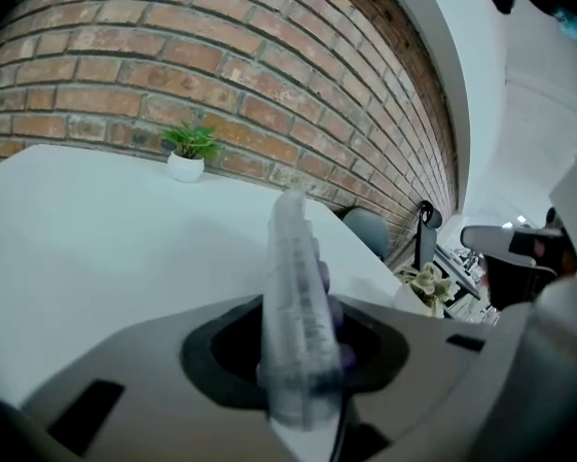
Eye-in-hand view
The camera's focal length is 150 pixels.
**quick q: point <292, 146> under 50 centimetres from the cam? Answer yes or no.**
yes

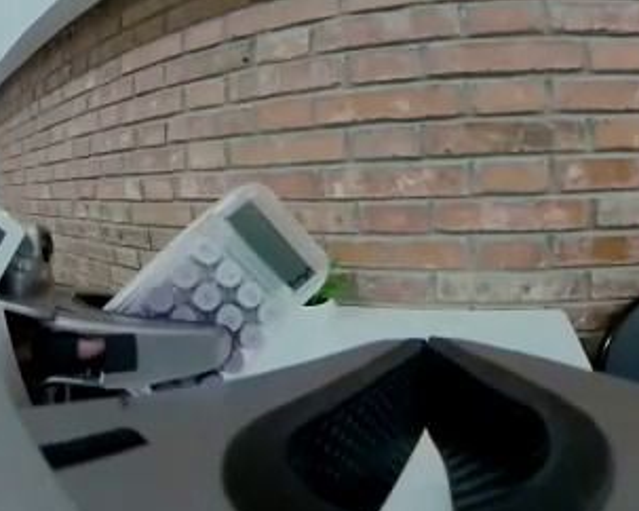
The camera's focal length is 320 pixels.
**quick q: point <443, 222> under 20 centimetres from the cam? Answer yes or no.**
no

